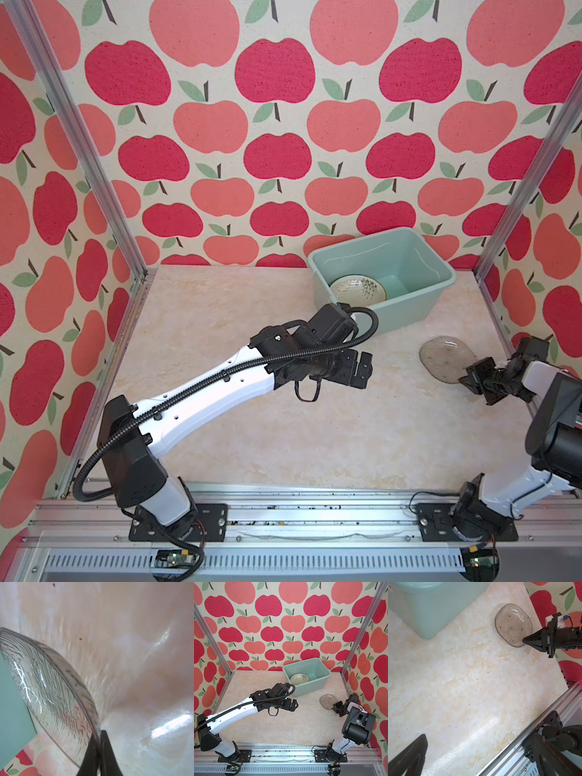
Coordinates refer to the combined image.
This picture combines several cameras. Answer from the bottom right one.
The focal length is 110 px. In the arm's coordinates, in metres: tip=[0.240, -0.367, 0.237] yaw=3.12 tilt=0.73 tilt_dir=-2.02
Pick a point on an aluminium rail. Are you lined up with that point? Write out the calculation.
Aluminium rail: pixel (546, 713)
Where the gripper would land if it went straight down: (450, 711)
Gap right in the picture ≈ 0.365 m
Gap up in the picture ≈ -0.021 m
Picture right, in the arm's axes = (cos(yaw), sin(yaw)) = (cos(3.12), sin(3.12)) = (-1.000, 0.022)
Picture up, in the arm's axes = (-sin(yaw), cos(yaw)) = (-0.022, -1.000)
Move = gap right * picture right + gap up * picture up = 0.365 * (-1.000, 0.022) + (-0.021) * (-0.022, -1.000) = (-0.365, 0.029) m
New position = tip + move = (0.240, -0.367) + (-0.365, 0.029) = (-0.125, -0.338) m
Distance to move = sqrt((-0.365)^2 + 0.029^2) = 0.366 m
Lined up (within 0.02 m)? 0.366 >= 0.02, so no
